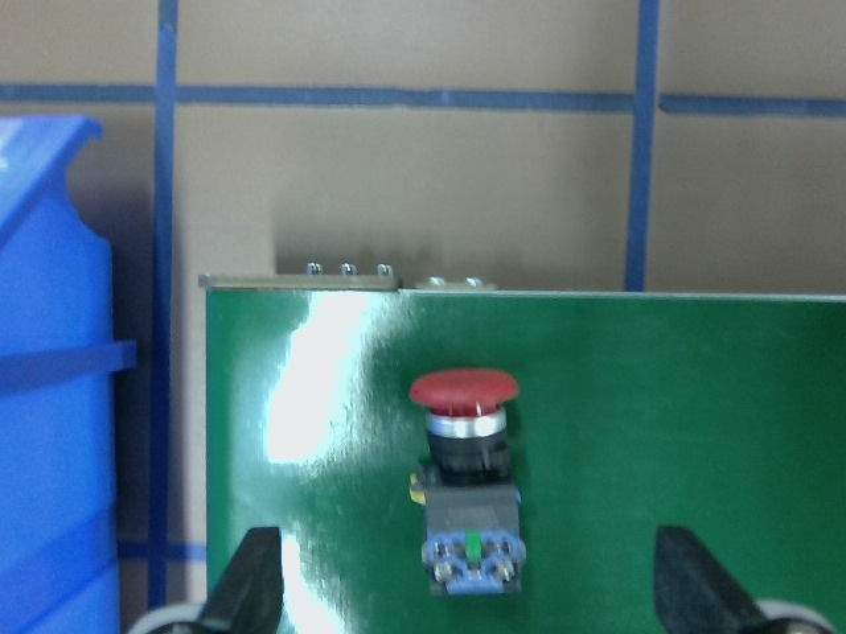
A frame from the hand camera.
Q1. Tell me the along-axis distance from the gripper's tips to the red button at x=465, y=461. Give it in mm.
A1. around 77mm

